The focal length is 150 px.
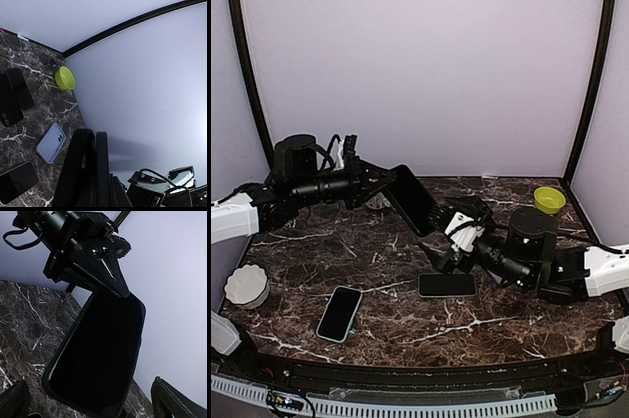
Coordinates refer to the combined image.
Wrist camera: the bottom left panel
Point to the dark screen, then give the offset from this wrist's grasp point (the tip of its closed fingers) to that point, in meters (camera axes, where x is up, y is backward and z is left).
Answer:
[99, 353], offset (0.020, -0.028, -0.004)

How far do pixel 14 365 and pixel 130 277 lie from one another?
1.978 ft

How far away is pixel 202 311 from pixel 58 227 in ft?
1.897

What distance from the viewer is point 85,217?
12.8 centimetres

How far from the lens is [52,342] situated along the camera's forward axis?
0.472 metres

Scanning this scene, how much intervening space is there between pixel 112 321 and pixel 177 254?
59.3 centimetres

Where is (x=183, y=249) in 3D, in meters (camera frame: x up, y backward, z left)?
(0.282, -0.545, -0.360)

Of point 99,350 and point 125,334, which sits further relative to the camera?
point 125,334

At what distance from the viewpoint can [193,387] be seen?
1.602 feet

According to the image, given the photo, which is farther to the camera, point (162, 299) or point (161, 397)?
point (162, 299)

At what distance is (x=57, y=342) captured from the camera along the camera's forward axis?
0.493 m

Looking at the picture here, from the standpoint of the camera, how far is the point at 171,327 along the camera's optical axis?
57.3 centimetres

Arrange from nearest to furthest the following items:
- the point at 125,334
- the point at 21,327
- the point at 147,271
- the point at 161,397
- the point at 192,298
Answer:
the point at 161,397, the point at 125,334, the point at 21,327, the point at 192,298, the point at 147,271

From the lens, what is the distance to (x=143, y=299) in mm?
650

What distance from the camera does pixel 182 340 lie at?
54.2 cm

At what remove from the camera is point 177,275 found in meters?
0.567

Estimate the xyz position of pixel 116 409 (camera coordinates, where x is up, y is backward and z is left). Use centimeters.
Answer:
(-7.8, -10.4, -1.3)

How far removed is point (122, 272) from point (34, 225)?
599 millimetres
